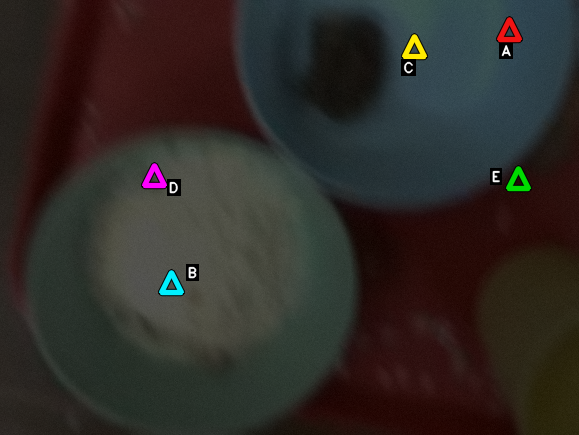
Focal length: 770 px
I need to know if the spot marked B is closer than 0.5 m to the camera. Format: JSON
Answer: {"answer": true}
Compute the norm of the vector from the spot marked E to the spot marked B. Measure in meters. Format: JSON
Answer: {"answer_m": 0.154}
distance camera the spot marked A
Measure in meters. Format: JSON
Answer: {"answer_m": 0.286}
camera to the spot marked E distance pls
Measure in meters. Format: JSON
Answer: {"answer_m": 0.326}
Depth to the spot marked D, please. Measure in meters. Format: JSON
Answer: {"answer_m": 0.298}
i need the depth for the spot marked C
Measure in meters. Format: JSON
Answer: {"answer_m": 0.299}
